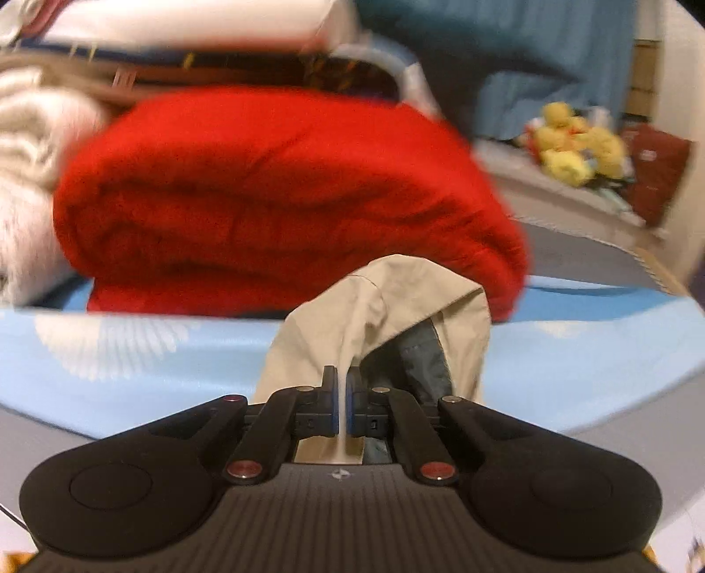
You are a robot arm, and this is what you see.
The spot at pixel column 523, row 57 and the spot at pixel column 507, row 100: which one is nearer to the camera?

the spot at pixel column 523, row 57

need distance the spot at pixel column 362, row 42 to the spot at pixel column 523, row 57
Roughly is fine.

22 centimeters

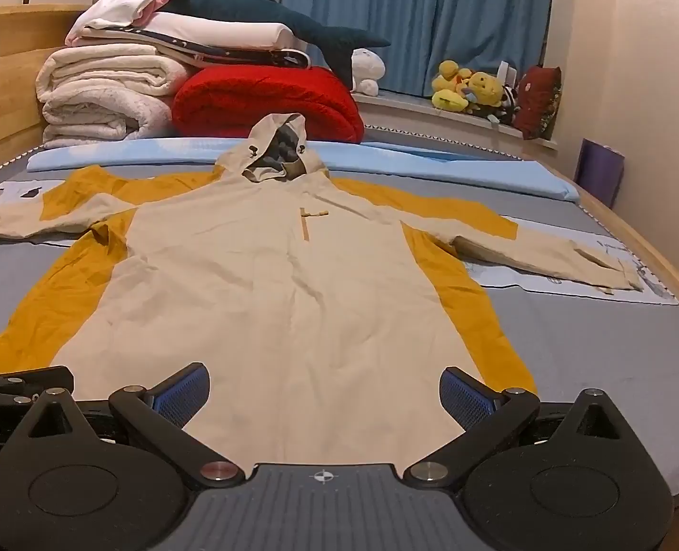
The spot at pixel column 428, row 242 and the spot at pixel column 261, row 127: which one is nearer to the camera?

the spot at pixel column 428, row 242

need distance the spot at pixel column 198, row 22 to the spot at pixel column 428, row 242
Roughly is fine.

103 centimeters

